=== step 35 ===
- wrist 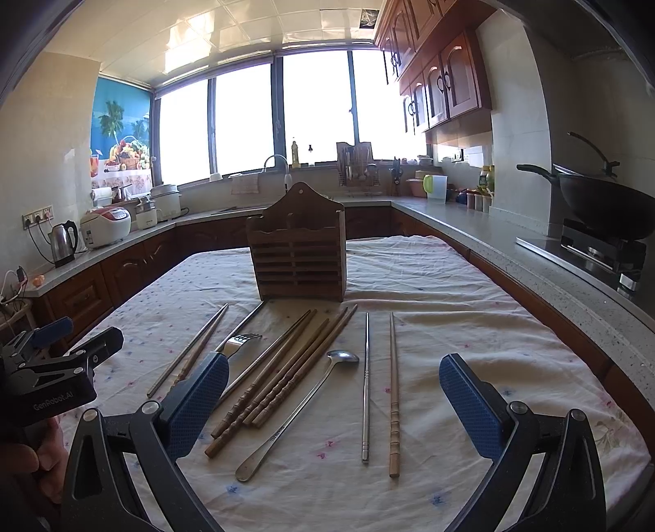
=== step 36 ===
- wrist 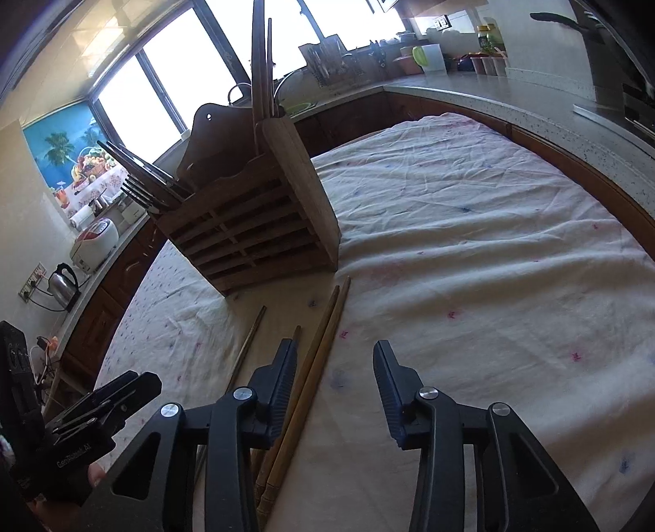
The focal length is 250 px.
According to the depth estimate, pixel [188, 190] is 0.22m from the camera.
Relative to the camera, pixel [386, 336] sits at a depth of 0.16m.
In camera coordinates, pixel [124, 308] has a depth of 0.88m.
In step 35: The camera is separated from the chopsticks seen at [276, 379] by 0.23m.
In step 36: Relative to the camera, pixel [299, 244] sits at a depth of 0.21m.
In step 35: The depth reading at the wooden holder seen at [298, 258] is 0.38m.
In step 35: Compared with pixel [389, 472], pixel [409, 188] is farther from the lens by 1.62m.
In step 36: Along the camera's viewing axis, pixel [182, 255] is 0.43m out.
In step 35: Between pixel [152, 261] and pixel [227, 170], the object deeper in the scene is pixel [227, 170].
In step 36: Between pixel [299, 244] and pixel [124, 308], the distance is 1.18m.
